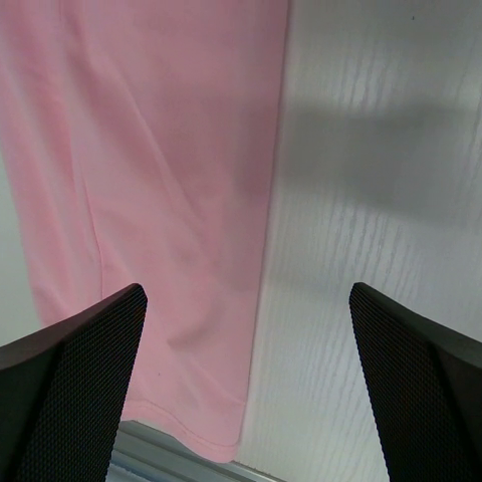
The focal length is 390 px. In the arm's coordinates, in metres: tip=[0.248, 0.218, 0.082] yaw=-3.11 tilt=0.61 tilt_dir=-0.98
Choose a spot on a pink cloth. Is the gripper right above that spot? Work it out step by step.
Pink cloth: at (135, 105)
Going straight down, the gripper lands at: (294, 231)
Offset right in the picture ≈ -0.092 m
Offset up in the picture ≈ 0.064 m
Picture right, in the arm's axes = (cos(yaw), sin(yaw)) = (cos(-3.11), sin(-3.11)) = (-1.000, -0.032)
Picture up, in the arm's axes = (-sin(yaw), cos(yaw)) = (0.032, -1.000)
Move = offset right × picture right + offset up × picture up = -0.092 × (-1.000, -0.032) + 0.064 × (0.032, -1.000) = (0.094, -0.061) m
Target = tip + move = (0.248, 0.218) + (0.094, -0.061) = (0.342, 0.157) m
Length of the move = √(0.094² + (-0.061)²) = 0.112 m
Lined up (within 0.02 m)? 0.112 ≥ 0.02, so no
